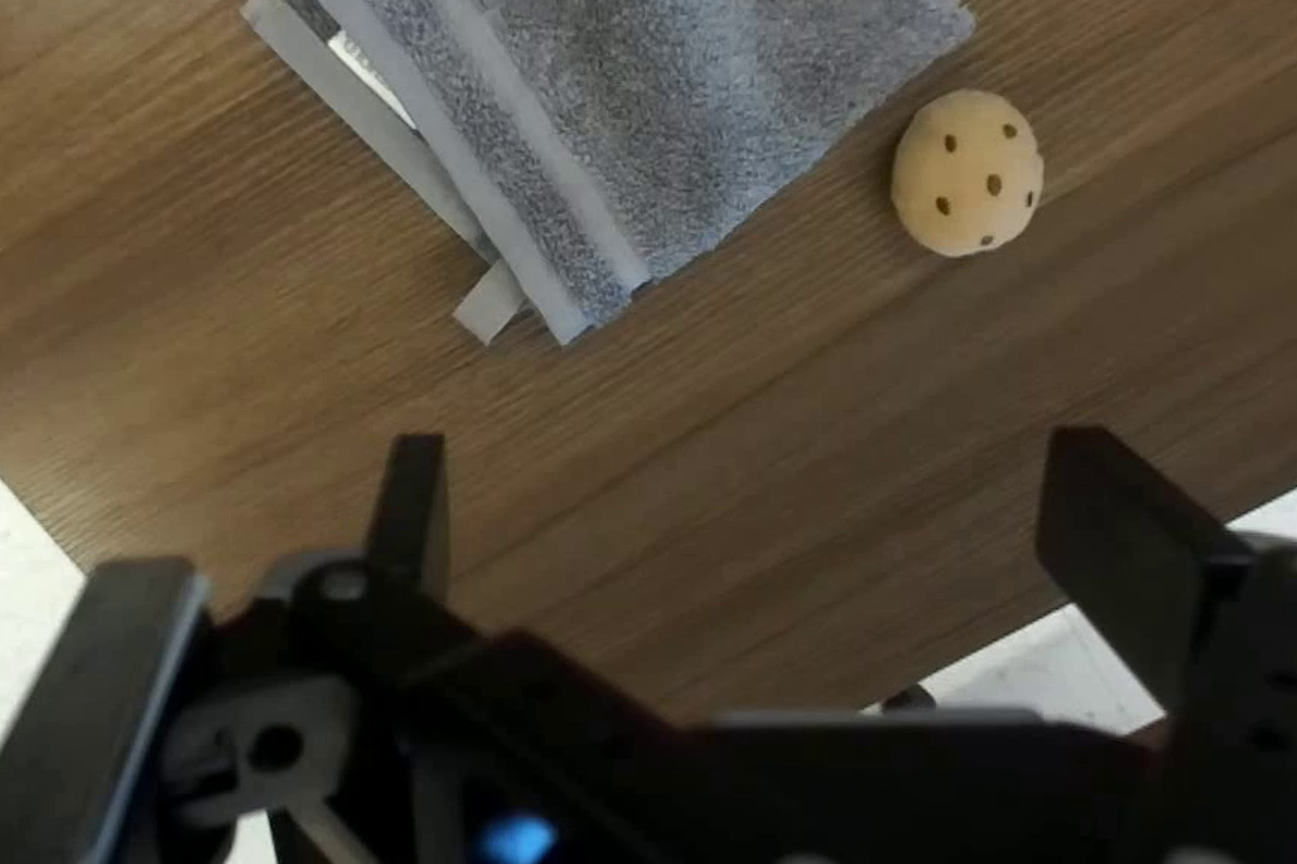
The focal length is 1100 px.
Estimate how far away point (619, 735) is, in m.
0.085
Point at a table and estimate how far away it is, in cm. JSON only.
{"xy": [54, 231], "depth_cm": 38.0}
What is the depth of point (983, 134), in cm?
35.5
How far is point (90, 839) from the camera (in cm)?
8.0
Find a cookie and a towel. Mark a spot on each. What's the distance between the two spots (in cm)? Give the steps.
Cookie: pixel (968, 174), depth ≈ 35.6 cm
Towel: pixel (640, 21), depth ≈ 35.2 cm
Offset in the image plane ≈ 11.7 cm
Depth offset = 35.6 − 35.2 = 0.4 cm
Total distance = √(offset in the image plane² + depth offset²) = √(11.7² + 0.4²) = 11.7 cm
